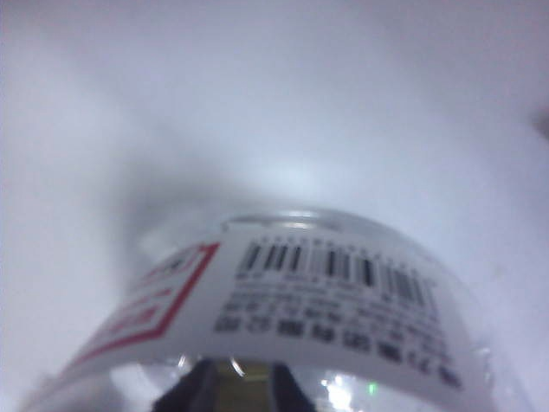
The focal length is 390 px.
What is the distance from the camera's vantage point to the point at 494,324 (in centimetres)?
8.7

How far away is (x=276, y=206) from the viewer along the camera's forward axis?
83 millimetres

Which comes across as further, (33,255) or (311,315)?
(33,255)

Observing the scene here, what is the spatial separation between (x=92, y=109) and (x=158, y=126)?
0.014 metres

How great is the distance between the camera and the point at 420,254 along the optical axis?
0.083 metres

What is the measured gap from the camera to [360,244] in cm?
7.9

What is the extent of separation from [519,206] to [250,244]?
0.172 ft

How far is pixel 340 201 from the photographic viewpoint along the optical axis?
0.081 metres

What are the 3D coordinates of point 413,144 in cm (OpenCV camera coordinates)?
(2.6, -1.2, 7.4)

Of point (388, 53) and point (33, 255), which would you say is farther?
point (33, 255)

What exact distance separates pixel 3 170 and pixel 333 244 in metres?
0.076

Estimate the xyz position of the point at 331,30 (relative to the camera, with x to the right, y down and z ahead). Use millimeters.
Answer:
(10, -30, 68)

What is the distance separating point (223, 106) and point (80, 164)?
36mm

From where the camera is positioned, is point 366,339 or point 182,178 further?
point 182,178

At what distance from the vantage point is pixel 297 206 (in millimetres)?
83

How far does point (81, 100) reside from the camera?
0.081 m

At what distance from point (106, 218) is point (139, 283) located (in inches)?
0.66

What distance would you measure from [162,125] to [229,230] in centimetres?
2.6

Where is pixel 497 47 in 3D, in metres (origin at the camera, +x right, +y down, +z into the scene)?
(0.037, -0.026, 0.065)

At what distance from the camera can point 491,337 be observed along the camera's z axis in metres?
0.088

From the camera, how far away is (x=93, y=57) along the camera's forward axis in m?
0.077
